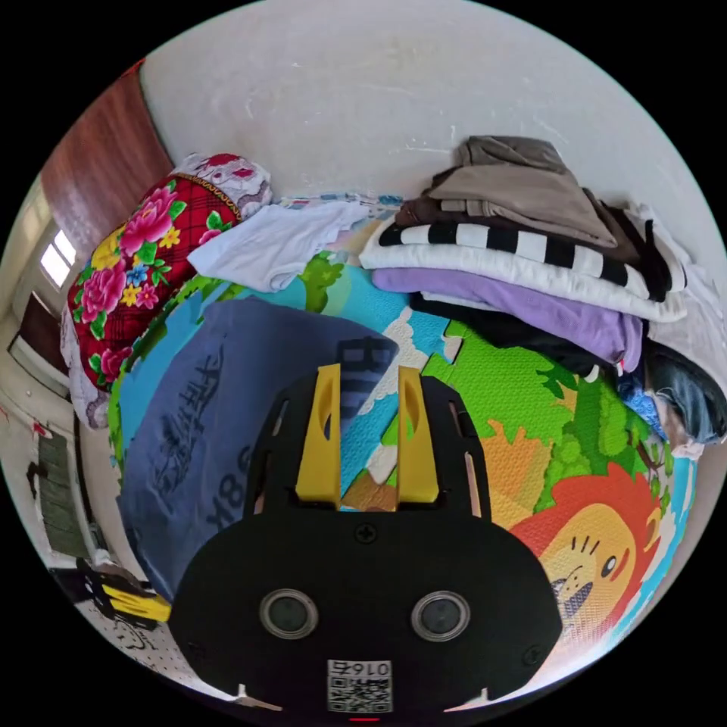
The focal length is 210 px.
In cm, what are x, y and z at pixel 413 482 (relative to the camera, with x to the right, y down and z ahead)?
(1.5, 3.6, 6.2)

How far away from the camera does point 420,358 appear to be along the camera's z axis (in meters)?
0.239

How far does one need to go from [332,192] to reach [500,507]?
2.529 feet

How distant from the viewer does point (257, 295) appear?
1.127 ft

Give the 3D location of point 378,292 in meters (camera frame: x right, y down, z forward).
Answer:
(0.017, -0.111, 0.297)

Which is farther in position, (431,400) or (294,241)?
(294,241)

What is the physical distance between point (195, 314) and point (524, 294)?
568mm

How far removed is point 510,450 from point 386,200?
58.7 centimetres

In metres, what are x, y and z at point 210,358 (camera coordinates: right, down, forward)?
(-0.243, -0.018, 0.280)

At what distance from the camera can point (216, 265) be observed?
1.368 ft

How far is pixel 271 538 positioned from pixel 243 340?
0.888 feet

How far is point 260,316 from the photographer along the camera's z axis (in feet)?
0.872

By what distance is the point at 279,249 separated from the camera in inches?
14.46

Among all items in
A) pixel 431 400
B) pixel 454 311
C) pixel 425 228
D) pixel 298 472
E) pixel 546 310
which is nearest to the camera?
pixel 298 472

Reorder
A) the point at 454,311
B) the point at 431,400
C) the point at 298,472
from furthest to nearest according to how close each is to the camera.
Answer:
1. the point at 454,311
2. the point at 431,400
3. the point at 298,472

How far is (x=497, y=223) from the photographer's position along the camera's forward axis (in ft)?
0.543

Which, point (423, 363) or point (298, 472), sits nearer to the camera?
point (298, 472)

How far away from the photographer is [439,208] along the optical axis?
0.195 meters

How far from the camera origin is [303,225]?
1.360 ft

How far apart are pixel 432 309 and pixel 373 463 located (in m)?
0.195

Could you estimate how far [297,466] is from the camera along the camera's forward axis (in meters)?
0.066

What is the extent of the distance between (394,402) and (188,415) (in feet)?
0.964

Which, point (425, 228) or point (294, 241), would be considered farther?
point (294, 241)
